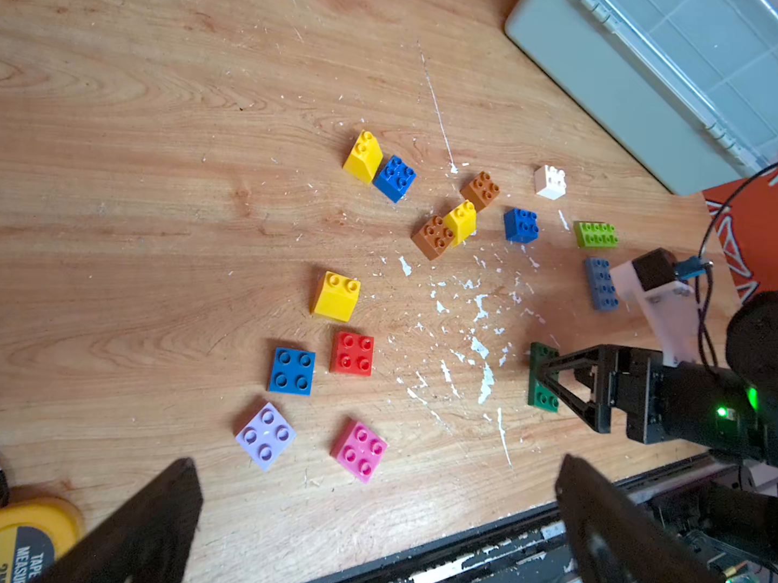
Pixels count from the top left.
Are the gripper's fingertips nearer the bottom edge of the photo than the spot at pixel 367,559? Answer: No.
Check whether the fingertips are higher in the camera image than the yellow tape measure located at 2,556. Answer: Yes.
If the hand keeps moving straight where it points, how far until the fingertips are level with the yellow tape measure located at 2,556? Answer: Approximately 4.8 centimetres.
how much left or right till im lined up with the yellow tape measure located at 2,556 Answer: 20.4 centimetres to the left.
